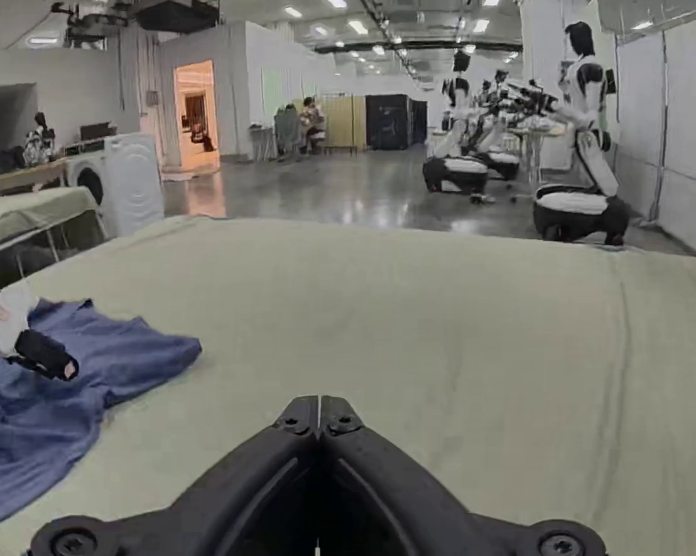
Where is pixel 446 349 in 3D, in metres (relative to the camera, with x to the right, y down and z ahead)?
(0.142, 0.104, 0.496)

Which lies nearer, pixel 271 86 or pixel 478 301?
pixel 478 301

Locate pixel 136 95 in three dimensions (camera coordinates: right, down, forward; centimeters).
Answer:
(-451.1, -387.7, 605.4)

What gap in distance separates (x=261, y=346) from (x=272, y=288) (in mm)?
197

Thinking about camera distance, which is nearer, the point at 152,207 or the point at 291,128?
the point at 152,207

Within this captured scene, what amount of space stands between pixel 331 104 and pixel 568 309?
784.0cm

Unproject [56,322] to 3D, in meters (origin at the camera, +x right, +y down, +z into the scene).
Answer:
(-0.546, 0.097, 0.521)

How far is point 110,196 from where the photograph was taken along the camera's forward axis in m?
2.21

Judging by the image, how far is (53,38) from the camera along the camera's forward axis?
4.39 metres

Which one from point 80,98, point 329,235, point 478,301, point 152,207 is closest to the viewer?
point 478,301

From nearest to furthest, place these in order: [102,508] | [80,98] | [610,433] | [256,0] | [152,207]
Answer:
[102,508] < [610,433] < [152,207] < [80,98] < [256,0]

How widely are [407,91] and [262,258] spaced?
26.011ft

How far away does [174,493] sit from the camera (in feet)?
0.90

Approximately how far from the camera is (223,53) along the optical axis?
19.717ft

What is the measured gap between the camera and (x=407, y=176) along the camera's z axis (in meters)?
4.81

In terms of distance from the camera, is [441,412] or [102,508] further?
[441,412]

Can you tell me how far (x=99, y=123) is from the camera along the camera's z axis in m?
5.74

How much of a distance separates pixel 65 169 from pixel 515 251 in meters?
3.14

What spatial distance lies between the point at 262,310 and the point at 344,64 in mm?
8487

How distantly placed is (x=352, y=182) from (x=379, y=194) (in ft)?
2.41

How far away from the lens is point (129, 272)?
75.7cm

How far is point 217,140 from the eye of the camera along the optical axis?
6.90 m

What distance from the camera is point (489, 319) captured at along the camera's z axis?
0.57 m
